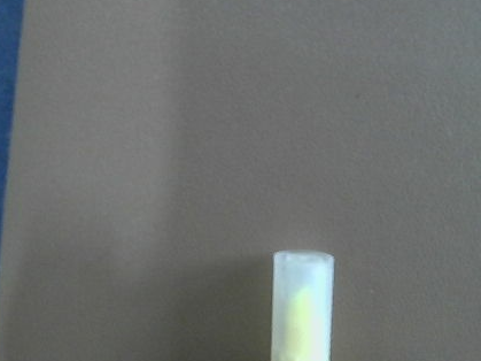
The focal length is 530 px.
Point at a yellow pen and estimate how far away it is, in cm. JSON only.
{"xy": [304, 273], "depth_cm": 13.9}
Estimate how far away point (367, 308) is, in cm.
14.9
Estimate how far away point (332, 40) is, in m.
0.144
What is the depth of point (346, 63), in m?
0.144
